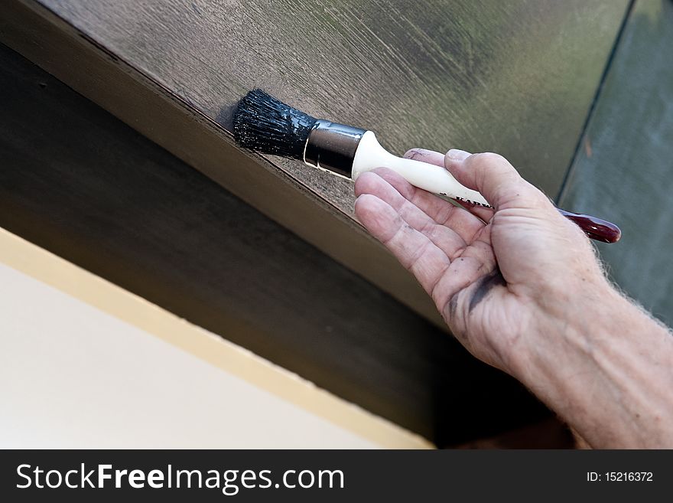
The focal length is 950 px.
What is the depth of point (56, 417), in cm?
65.9
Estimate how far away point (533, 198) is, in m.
0.597
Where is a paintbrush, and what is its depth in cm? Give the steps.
Pixel: (356, 153)
Endpoints: (233, 116), (619, 236)
Size in pixels = √((619 − 233)² + (236 − 116)²) = 404 px
Actual size ≈ 25.5 cm
Distance from the camera = focal length × actual size / size in pixels = 950 × 25.5 / 404 = 60.0 cm
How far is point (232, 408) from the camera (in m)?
0.789
